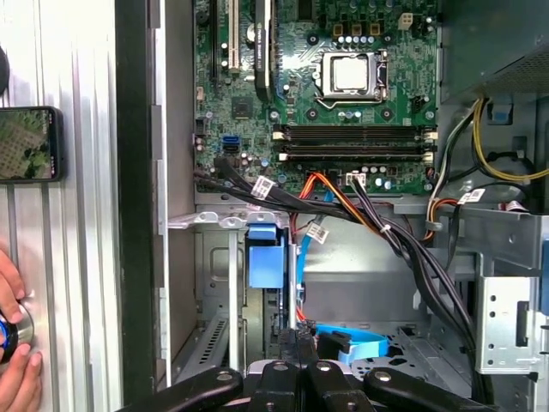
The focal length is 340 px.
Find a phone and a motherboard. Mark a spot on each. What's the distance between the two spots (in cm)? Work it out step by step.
Phone: pixel (31, 130), depth ≈ 35.6 cm
Motherboard: pixel (311, 86), depth ≈ 34.3 cm
Difference across the image ≈ 29.9 cm
Depth difference = 35.6 − 34.3 = 1.3 cm
Straight-line distance = √(difference across the image² + depth difference²) = √(29.9² + 1.3²) = 29.9 cm
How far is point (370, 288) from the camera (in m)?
0.369
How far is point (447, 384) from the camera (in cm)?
26.0
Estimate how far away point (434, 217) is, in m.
0.324
